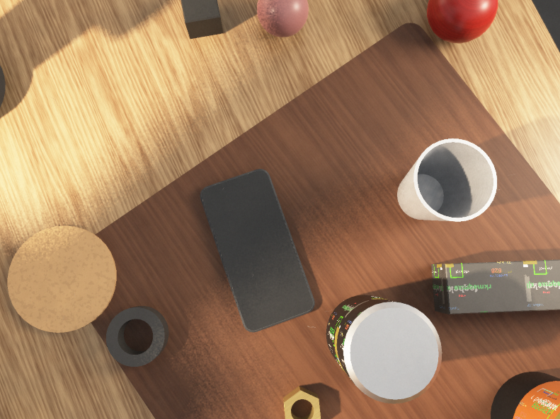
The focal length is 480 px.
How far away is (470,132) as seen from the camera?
0.491 metres

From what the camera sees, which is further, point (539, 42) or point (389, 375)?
point (539, 42)

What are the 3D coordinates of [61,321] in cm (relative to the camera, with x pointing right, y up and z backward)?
(-20.6, -10.6, -45.1)

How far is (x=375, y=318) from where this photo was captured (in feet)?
1.168

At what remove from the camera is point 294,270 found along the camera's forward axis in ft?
1.508

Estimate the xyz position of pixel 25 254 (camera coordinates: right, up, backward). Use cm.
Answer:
(-24.3, -4.3, -45.8)

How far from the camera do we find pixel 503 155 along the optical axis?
489 mm

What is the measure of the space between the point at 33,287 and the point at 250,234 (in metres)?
0.211

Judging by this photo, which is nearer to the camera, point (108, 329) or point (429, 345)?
point (429, 345)

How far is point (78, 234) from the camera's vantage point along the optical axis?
0.462 meters

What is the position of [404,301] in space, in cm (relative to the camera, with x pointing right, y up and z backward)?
(12.2, -9.0, -46.8)

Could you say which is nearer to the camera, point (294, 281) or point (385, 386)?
point (385, 386)

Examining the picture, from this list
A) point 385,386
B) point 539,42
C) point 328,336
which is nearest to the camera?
point 385,386

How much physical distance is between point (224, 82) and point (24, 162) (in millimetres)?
214

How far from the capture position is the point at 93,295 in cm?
45.5

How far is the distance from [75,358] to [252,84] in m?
0.318

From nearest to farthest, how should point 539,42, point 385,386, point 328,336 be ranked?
point 385,386
point 328,336
point 539,42

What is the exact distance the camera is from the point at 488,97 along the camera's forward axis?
0.497 m

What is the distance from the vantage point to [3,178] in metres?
0.471

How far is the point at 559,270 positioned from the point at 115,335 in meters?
0.410

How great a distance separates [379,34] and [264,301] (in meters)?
0.300

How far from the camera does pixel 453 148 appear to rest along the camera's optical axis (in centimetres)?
41.2

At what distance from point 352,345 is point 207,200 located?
0.200 meters
